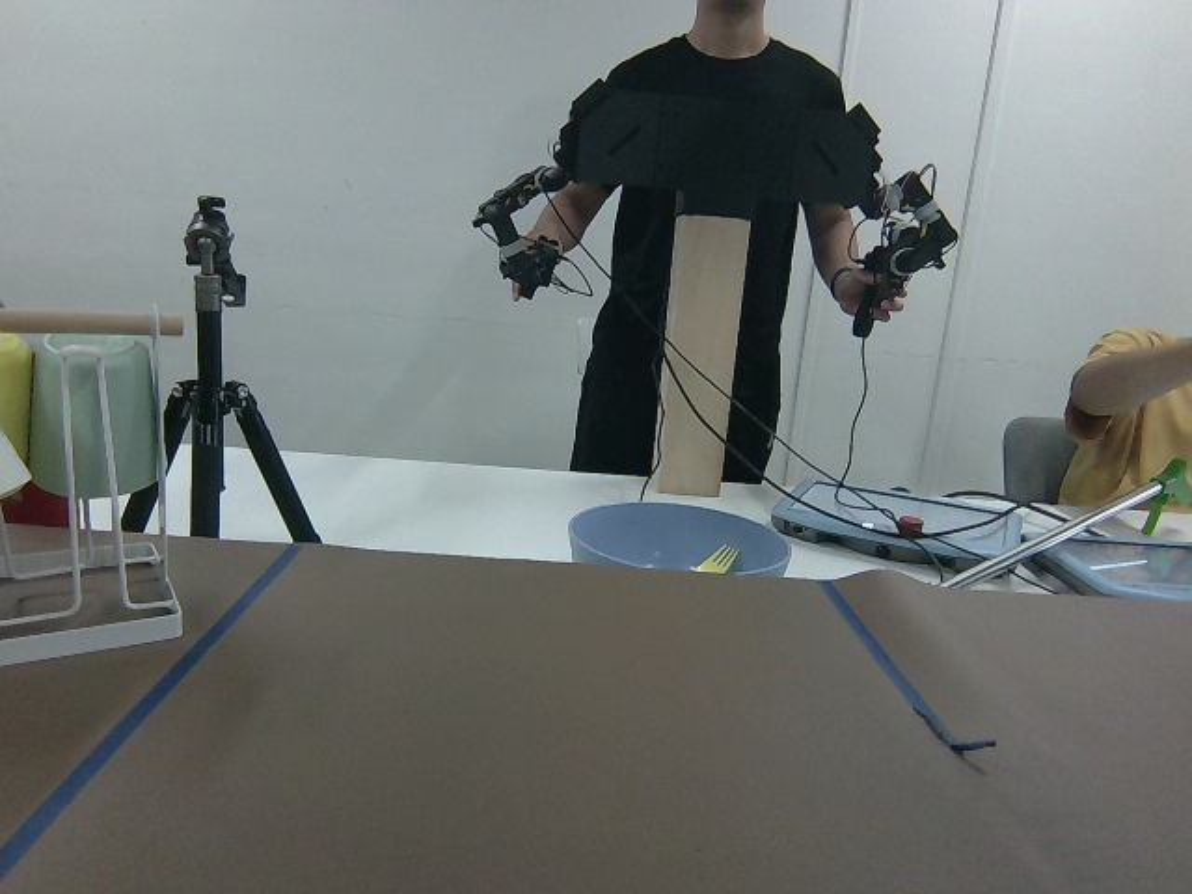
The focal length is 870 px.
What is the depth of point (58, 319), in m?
0.468
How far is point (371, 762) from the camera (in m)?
0.389
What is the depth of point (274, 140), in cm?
229.5
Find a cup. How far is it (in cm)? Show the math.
Location: (84, 362)
Edges: (94, 336), (94, 496)
Size in the image = 496 - 336 = 160 px
Real size ≈ 9.2 cm
Distance = focal length * real size / size in the image = 870 * 9.2 / 160 = 50.0 cm
